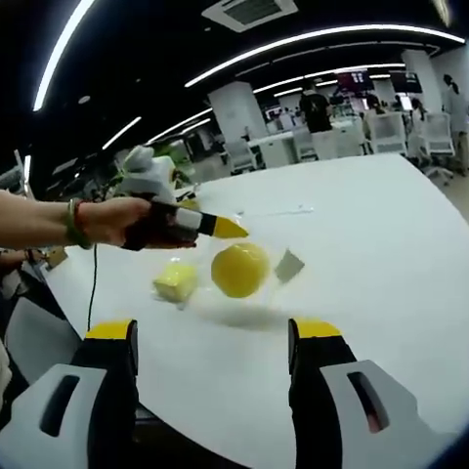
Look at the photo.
To fit around the round yellow silicone block at (x=239, y=271), the fingers should spread 8.2 centimeters.
Of the white table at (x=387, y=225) and the round yellow silicone block at (x=239, y=271), the shallower in depth is the round yellow silicone block.
From the lens, the square yellow block at (x=175, y=281) is about 39.8 centimeters away.
